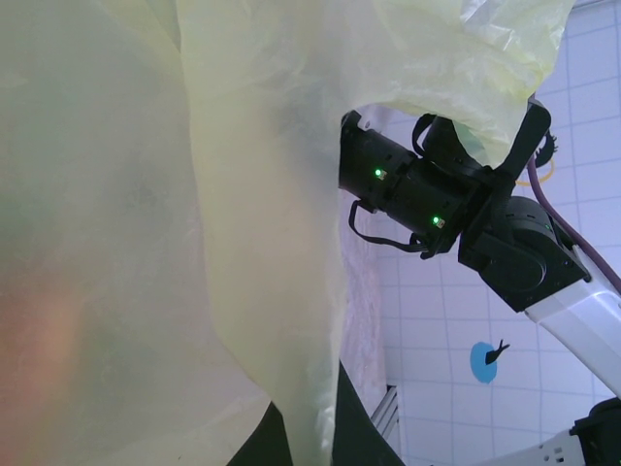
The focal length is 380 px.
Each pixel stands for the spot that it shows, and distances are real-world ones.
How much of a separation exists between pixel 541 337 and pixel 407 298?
0.26m

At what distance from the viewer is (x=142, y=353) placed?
9.97 inches

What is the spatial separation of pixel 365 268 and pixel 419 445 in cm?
43.0

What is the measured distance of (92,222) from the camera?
0.23 metres

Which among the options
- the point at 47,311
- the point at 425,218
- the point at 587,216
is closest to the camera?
the point at 47,311

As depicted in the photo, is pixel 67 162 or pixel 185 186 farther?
pixel 185 186

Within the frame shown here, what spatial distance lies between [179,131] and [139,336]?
6.16 inches

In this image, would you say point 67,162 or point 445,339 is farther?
point 445,339

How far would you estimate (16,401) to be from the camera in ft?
0.61

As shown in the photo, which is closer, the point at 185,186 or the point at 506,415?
the point at 185,186

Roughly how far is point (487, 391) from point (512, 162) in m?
0.64

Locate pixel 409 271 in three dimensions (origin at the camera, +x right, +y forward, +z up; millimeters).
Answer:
(213, 804, -77)

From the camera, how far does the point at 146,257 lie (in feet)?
0.86

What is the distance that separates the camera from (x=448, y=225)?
0.945ft

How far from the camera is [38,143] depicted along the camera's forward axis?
20.2 cm

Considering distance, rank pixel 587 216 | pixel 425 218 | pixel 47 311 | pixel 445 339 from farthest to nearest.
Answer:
pixel 445 339 > pixel 587 216 > pixel 425 218 > pixel 47 311

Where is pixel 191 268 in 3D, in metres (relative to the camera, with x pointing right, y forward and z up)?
(-0.093, 0.301, -0.027)

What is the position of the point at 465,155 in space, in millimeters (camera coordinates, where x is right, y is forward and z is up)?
(109, 266, 55)

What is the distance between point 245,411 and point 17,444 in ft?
0.64

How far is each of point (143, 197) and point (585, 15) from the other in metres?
0.81

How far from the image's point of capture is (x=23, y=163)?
19.4 cm

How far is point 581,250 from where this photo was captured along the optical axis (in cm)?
30.0

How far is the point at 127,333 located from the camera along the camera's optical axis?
244 mm
